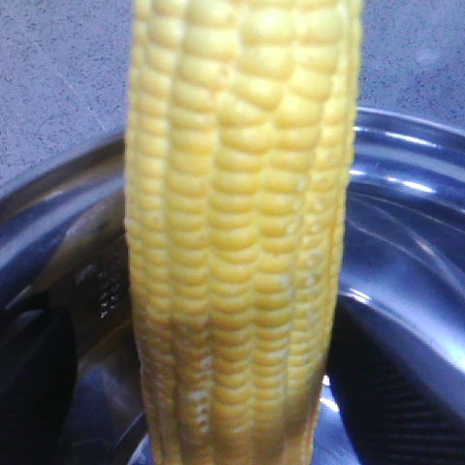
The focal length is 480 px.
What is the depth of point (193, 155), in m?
0.08
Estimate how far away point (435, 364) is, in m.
0.09
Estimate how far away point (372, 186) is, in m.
0.14
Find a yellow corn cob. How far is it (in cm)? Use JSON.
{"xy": [240, 138], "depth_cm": 7.5}
